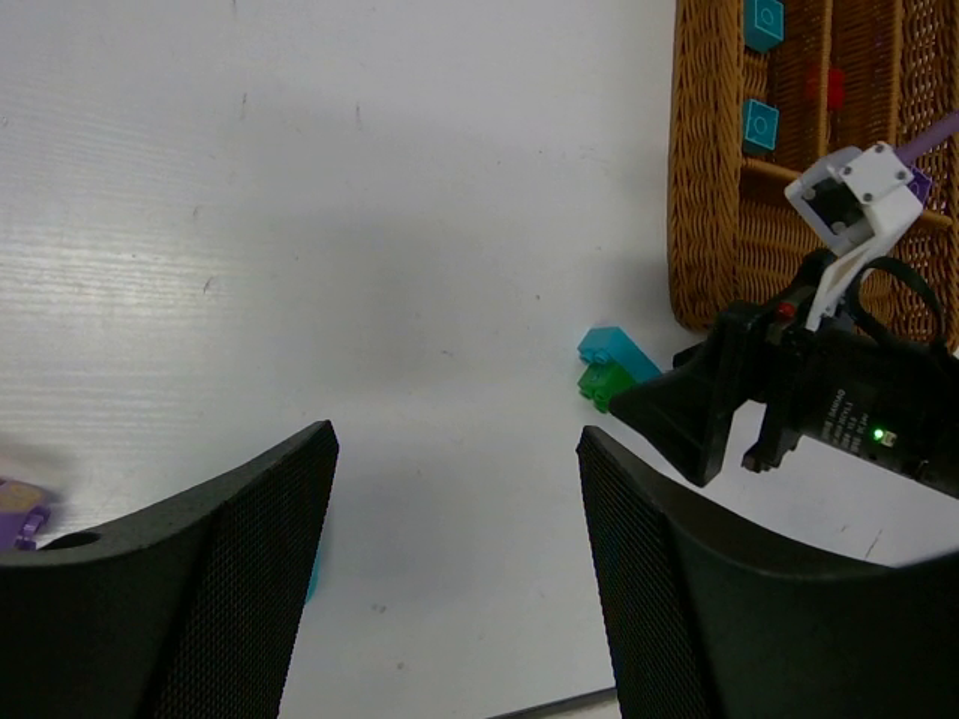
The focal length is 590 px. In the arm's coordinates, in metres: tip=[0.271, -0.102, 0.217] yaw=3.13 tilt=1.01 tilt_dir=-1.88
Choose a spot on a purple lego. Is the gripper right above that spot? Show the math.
Purple lego: at (24, 513)
Going straight down, the gripper lands at: (316, 412)
Gap right in the image ≈ -0.128 m
Gap up in the image ≈ -0.041 m
Image right, in the arm's axes = (cos(yaw), sin(yaw)) = (cos(3.13), sin(3.13)) = (-1.000, 0.012)
Image up, in the arm's axes = (-sin(yaw), cos(yaw)) = (-0.012, -1.000)
Move = gap right × image right + gap up × image up = -0.128 × (-1.000, 0.012) + (-0.041) × (-0.012, -1.000) = (0.128, 0.039) m
New position = tip + move = (0.271, -0.102) + (0.128, 0.039) = (0.399, -0.063) m
Length of the move = √(0.128² + 0.039²) = 0.134 m
Lined up (within 0.02 m)? 0.134 ≥ 0.02, so no
